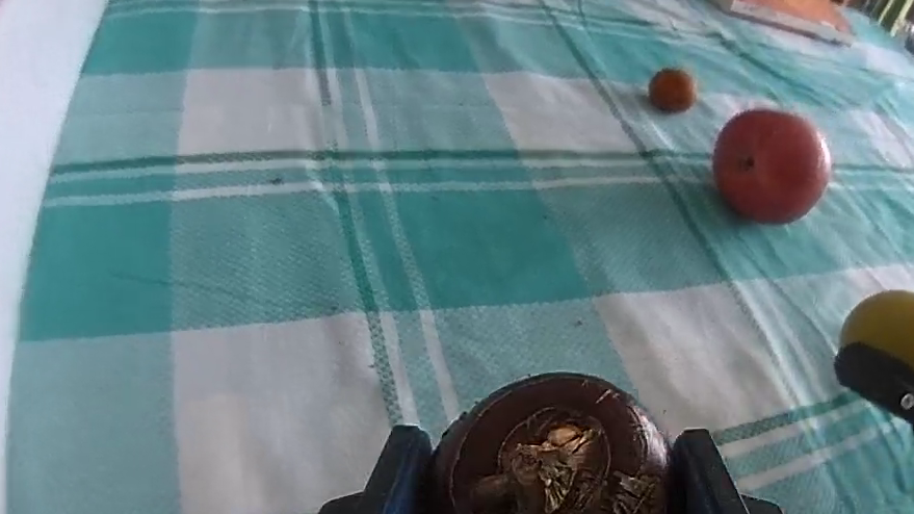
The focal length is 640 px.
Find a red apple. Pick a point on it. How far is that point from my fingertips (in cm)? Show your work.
Where the fingertips would meet: pixel (545, 446), depth ≈ 13.1 cm
Red apple: pixel (772, 164), depth ≈ 32.9 cm
Forward = object depth - fingertip depth = 32.9 - 13.1 = 19.8 cm
Right of the fingertips ≈ 12.2 cm
Down from the fingertips ≈ -9.7 cm
Total distance = sqrt(forward^2 + right^2 + down^2) = sqrt(19.8^2 + 12.2^2 + (-9.7)^2) = 25.2 cm
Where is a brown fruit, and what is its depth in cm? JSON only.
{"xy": [673, 85], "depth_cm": 40.7}
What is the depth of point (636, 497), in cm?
10.3
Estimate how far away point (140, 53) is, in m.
0.30
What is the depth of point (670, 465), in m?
0.11
